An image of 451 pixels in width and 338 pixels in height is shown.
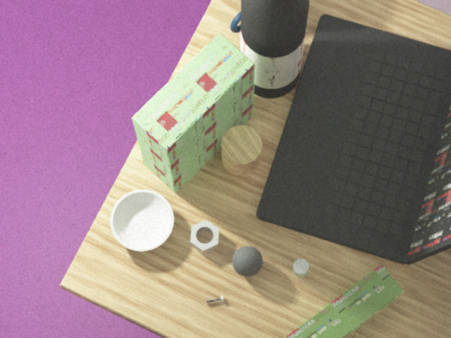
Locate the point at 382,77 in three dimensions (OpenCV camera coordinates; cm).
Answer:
(23.0, -13.4, 168.0)

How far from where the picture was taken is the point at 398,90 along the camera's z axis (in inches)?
65.90

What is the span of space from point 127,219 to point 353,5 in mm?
467

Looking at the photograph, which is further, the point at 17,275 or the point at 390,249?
the point at 17,275

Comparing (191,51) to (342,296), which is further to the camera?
(191,51)

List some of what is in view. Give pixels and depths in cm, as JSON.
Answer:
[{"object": "cylinder", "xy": [300, 267], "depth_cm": 158.8}, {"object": "bowl", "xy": [141, 220], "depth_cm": 163.1}]

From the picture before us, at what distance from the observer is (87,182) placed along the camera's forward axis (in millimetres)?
2290

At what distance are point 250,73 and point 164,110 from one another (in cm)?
12.6

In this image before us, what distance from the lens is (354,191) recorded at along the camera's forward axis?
1.630 m

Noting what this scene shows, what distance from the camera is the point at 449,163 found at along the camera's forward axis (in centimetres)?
156.4

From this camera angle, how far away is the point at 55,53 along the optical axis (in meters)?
2.373

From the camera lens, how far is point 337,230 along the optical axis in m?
1.615

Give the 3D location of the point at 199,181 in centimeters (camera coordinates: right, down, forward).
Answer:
(-3.7, 1.8, 165.1)

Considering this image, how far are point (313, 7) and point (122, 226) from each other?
439 mm

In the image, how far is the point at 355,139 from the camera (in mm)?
1653

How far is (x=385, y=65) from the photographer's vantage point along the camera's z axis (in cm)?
168.6

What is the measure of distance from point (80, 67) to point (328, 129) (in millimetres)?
847
